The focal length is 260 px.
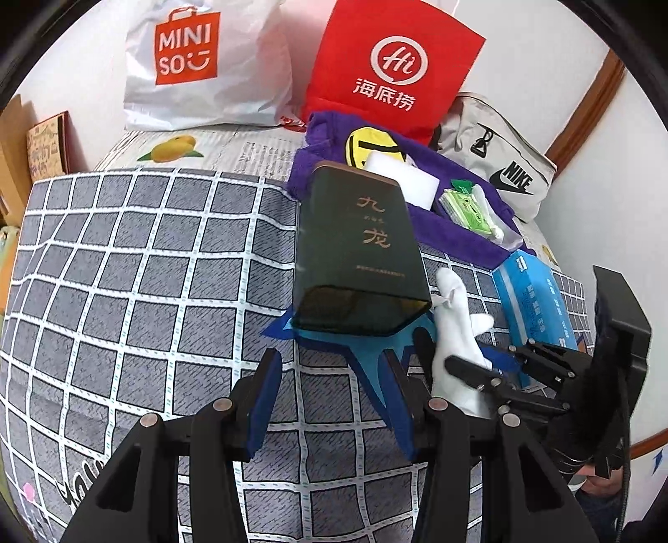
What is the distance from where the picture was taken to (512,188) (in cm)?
39.2

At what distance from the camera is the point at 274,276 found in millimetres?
190

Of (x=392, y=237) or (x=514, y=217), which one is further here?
(x=514, y=217)

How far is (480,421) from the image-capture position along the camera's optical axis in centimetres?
6.6

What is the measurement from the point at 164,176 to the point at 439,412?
0.864 ft

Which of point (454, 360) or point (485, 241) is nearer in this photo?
point (454, 360)

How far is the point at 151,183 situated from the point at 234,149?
0.12 meters

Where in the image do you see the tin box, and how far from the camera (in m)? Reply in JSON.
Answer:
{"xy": [355, 251], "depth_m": 0.146}

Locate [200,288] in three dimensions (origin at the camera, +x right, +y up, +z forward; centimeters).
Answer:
(-9.1, 0.1, 16.4)

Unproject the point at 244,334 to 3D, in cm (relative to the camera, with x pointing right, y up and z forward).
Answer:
(-5.6, -2.9, 15.9)

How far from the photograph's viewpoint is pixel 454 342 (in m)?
0.18

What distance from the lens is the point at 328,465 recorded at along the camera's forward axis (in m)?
0.13

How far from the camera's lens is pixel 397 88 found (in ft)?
0.95

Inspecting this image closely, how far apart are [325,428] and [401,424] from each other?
8.6 cm

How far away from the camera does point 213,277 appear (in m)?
0.17

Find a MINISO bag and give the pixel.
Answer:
(201, 67)

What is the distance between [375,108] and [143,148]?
0.34m

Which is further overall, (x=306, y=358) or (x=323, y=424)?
(x=306, y=358)

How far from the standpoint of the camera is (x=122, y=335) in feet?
0.43
